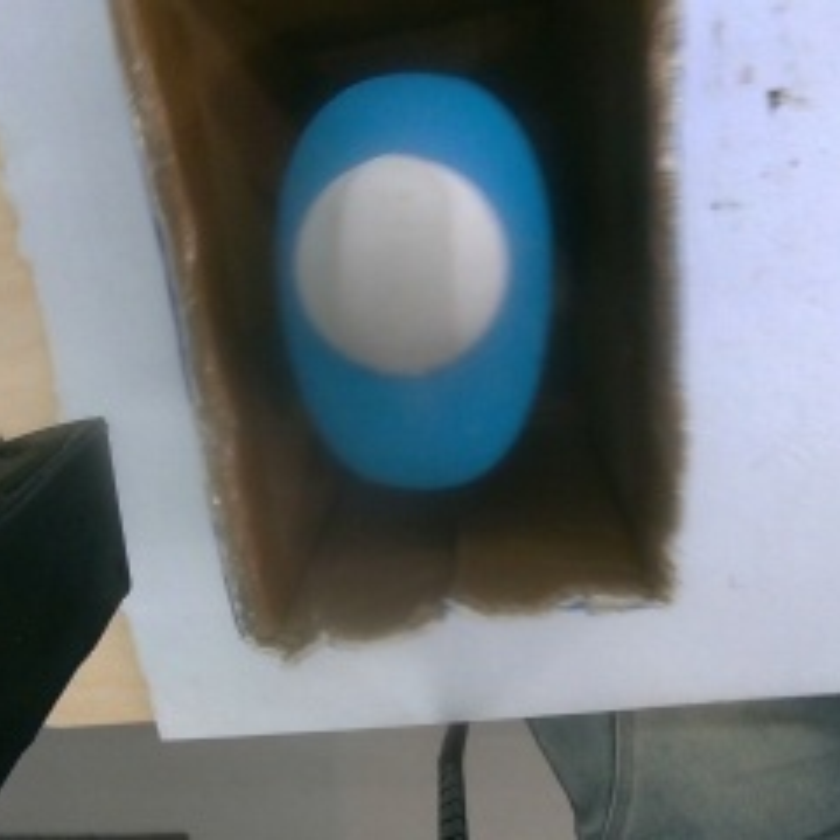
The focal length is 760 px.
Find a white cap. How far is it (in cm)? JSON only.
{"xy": [404, 250], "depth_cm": 11.3}
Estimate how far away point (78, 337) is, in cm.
33.1
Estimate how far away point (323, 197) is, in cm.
11.6
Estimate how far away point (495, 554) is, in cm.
18.4
